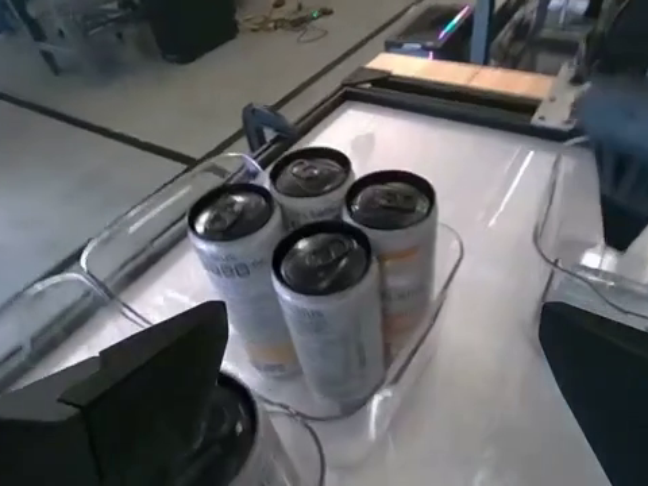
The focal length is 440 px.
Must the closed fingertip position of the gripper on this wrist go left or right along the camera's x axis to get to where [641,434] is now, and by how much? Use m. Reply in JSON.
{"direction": "right", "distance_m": 0.039}

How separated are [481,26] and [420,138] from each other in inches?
47.54

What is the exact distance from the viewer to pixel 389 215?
25.3 centimetres

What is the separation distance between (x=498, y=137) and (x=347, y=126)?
21.3 centimetres

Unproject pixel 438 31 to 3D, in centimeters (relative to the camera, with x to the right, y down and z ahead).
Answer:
(45.7, -84.3, 172.0)

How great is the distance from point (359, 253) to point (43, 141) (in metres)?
3.11

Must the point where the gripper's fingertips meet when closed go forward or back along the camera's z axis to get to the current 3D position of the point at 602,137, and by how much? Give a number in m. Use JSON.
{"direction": "forward", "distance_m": 0.076}

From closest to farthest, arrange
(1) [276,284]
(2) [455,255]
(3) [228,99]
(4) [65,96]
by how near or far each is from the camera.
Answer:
(1) [276,284] → (2) [455,255] → (3) [228,99] → (4) [65,96]

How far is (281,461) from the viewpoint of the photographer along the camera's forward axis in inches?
7.39

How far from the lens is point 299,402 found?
0.35m

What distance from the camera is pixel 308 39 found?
3.50 metres

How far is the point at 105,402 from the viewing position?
2.50 inches

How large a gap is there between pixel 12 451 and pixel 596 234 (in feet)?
1.62

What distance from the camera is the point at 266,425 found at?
17.7 centimetres

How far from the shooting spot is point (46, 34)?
3230mm

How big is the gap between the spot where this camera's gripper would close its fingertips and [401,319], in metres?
0.18

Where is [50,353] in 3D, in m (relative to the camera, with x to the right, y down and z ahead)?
(-0.252, 0.102, 0.416)

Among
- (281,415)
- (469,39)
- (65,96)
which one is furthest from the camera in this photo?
(65,96)

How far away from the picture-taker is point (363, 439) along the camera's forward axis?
0.32 meters

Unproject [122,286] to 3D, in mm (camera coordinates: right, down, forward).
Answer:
(-207, 45, 461)

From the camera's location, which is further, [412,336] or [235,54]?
[235,54]

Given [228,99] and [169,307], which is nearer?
[169,307]

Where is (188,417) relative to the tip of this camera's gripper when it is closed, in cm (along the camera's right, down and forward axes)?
(-4.4, 1.5, -2.0)

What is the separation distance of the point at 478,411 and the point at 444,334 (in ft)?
0.23

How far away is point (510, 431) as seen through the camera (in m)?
0.31

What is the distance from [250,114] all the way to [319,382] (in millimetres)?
470

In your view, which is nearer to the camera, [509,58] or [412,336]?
[412,336]
